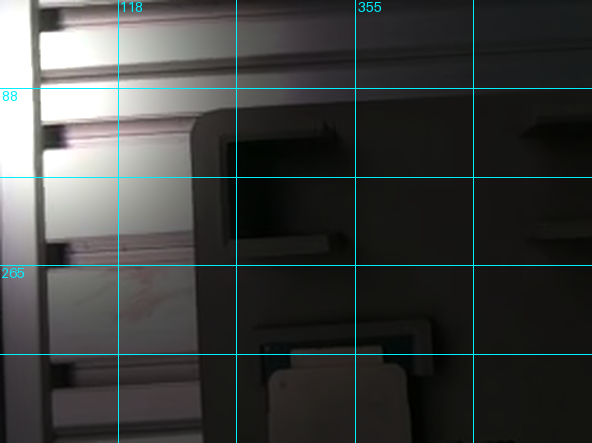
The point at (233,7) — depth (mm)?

291

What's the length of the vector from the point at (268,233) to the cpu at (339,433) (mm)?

66

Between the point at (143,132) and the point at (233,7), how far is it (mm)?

52

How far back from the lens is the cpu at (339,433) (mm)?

266

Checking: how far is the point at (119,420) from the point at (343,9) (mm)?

156

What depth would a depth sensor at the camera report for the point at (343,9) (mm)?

287

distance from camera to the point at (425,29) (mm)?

283

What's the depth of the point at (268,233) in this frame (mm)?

281

